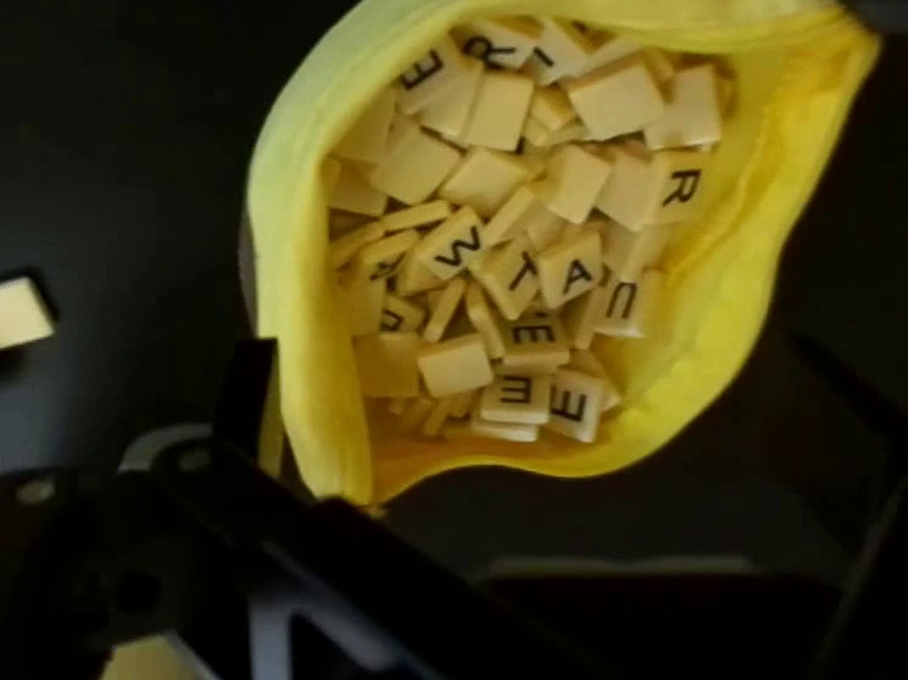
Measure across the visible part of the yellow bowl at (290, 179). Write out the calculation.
Actual size ≈ 13.1 cm
Edges: (244, 240), (814, 193)
Size in pixels = √((814 - 244)² + (240 - 193)²) = 572 px
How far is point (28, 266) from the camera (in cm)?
25.0
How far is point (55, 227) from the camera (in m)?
0.244
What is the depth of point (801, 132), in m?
0.196
